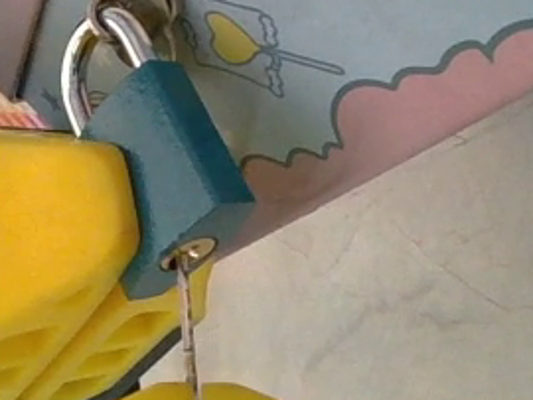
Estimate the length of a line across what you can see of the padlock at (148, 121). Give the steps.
Physical size ≈ 4.0 cm
Edges: (110, 4), (195, 264)
Size in pixels = sqrt((195 - 110)^2 + (264 - 4)^2) = 274 px
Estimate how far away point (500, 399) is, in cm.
21.1
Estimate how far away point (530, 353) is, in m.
0.20
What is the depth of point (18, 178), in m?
0.11
